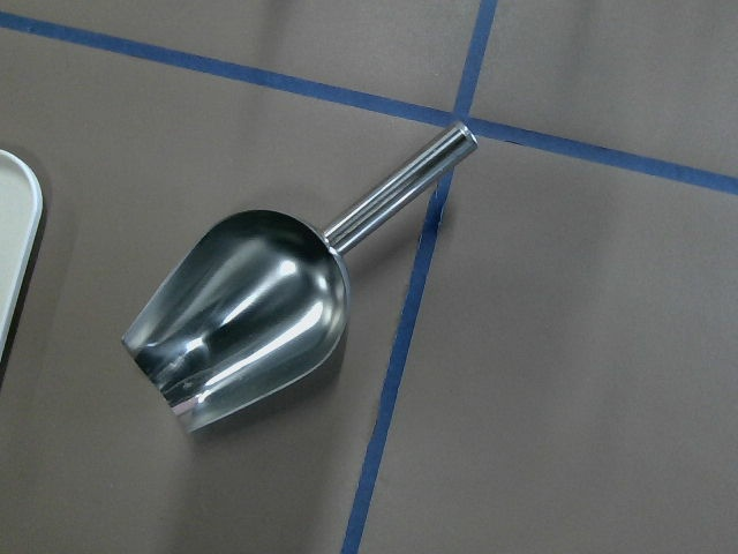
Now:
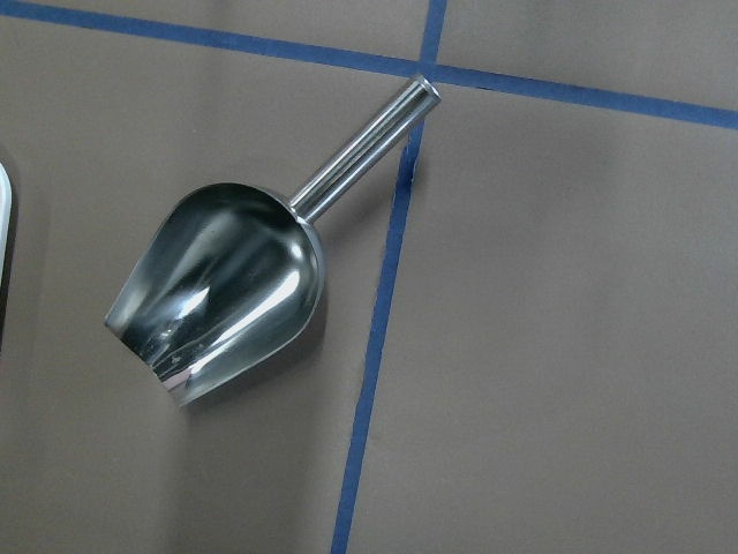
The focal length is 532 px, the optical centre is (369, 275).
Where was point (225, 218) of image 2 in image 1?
[254, 246]
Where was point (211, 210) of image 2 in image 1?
[241, 237]
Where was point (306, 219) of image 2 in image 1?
[337, 251]
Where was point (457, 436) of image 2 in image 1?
[467, 485]
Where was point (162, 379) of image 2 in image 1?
[171, 404]
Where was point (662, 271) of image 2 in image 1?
[678, 330]
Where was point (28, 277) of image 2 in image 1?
[47, 290]
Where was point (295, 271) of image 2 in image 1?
[319, 303]
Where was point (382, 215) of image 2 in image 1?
[407, 255]
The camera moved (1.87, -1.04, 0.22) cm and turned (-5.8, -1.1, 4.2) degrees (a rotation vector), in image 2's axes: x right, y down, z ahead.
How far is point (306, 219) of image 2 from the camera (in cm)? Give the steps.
Match in image 1: (337, 251)
Lens distortion: small
Without the rotation = (337, 251) rotated by (5.8, 1.1, -4.2) degrees = (343, 199)
Parallax in x = 343 - 306 = 37 px
Pixels from centre = 343 - 369 = -26 px
Depth = (focal length · move right - pixels from centre · move ahead) / parallax = (532 · 1.87 - (-26) · 0.22) / 37 = (994.84 - (-5.72)) / 37 = 1000.56 / 37 = 27.0 cm
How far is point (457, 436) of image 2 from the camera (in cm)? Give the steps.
Match in image 1: (467, 485)
Lens distortion: small
Without the rotation = (467, 485) rotated by (5.8, 1.1, -4.2) degrees = (487, 418)
Parallax in x = 487 - 457 = 30 px
Pixels from centre = 487 - 369 = 118 px
Depth = (focal length · move right - pixels from centre · move ahead) / parallax = (532 · 1.87 - 118 · 0.22) / 30 = (994.84 - 25.96) / 30 = 968.88 / 30 = 32.3 cm
